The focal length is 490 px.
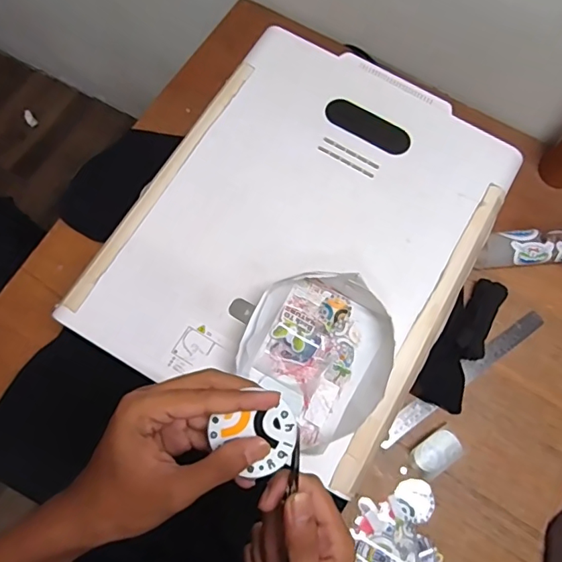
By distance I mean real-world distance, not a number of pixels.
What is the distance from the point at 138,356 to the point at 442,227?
39.9 cm

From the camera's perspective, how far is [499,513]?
68.0cm

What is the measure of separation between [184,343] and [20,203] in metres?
1.430

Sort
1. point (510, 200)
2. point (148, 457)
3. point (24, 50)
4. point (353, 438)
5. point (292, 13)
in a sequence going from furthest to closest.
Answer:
point (24, 50) > point (292, 13) > point (510, 200) > point (353, 438) > point (148, 457)

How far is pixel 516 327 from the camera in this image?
2.510ft

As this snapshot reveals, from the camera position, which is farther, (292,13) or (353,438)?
(292,13)

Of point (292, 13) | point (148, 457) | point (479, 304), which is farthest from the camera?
point (292, 13)

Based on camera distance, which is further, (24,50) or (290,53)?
(24,50)

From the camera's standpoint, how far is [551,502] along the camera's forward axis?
689 millimetres

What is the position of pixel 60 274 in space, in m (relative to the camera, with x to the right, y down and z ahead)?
(-0.340, -0.010, 0.757)

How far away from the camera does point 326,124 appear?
658 mm

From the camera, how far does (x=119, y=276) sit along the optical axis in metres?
0.587

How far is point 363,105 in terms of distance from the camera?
0.668 m

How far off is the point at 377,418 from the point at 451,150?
0.360m

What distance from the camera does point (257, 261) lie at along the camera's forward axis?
597 millimetres

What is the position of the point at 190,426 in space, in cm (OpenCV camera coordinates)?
(-6.5, 10.4, 35.1)

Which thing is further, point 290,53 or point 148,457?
point 290,53

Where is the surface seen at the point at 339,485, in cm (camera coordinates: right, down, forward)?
(6.3, 22.2, 53.5)

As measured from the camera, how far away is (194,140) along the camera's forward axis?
2.110 ft

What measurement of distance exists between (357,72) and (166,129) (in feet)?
1.109

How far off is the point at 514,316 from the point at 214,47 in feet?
2.285

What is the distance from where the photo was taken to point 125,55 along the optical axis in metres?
1.702

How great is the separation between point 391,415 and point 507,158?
14.83 inches
